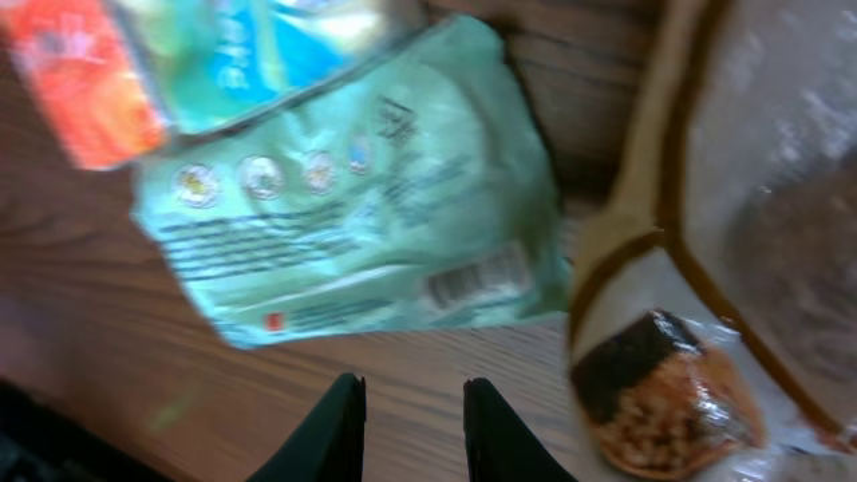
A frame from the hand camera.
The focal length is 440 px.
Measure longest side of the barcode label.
2.7 centimeters
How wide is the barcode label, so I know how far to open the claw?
1.1 centimeters
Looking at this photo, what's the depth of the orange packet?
12.4 centimeters
